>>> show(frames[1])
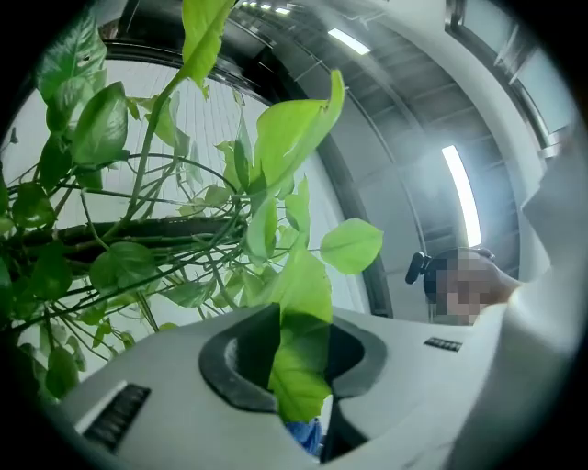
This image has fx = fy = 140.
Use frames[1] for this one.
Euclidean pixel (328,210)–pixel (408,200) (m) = 1.08
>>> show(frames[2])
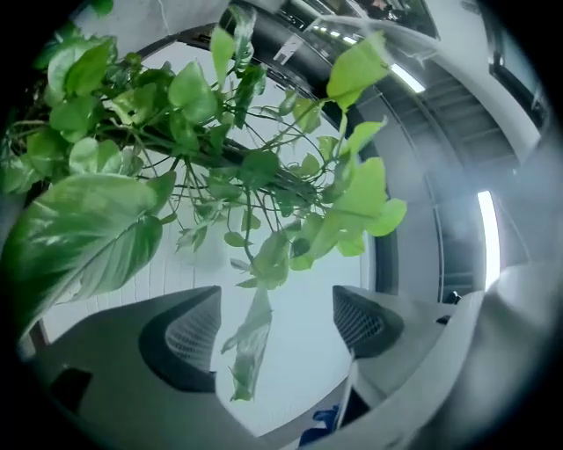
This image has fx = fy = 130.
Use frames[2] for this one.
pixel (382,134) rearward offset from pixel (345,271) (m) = 0.49
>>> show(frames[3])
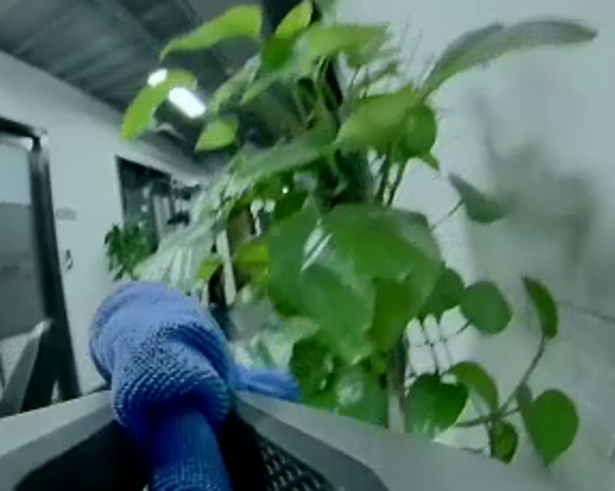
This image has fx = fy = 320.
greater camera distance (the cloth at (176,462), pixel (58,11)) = pixel (58,11)
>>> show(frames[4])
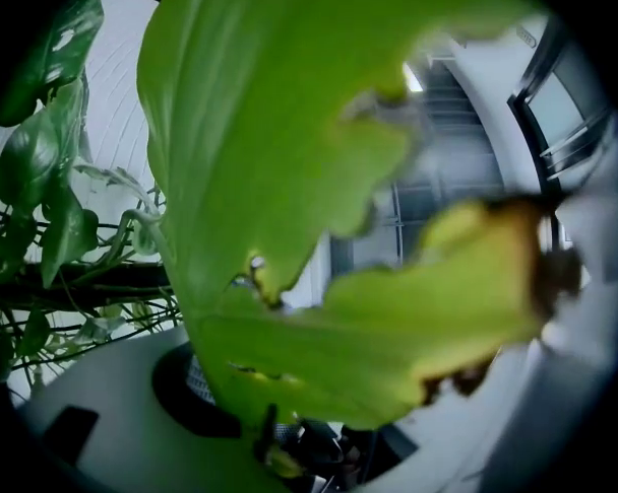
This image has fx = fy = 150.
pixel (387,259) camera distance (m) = 1.89
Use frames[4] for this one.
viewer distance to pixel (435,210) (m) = 1.79
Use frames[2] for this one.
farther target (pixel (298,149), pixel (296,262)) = pixel (298,149)
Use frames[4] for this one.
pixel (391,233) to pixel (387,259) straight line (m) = 0.34
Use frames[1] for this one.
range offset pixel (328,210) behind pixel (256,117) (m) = 0.51
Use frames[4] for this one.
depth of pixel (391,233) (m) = 1.84
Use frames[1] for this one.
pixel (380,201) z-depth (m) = 1.68
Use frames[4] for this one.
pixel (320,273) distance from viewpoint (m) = 1.92
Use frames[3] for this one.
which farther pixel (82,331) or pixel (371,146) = pixel (82,331)
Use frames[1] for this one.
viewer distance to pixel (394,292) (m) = 1.76
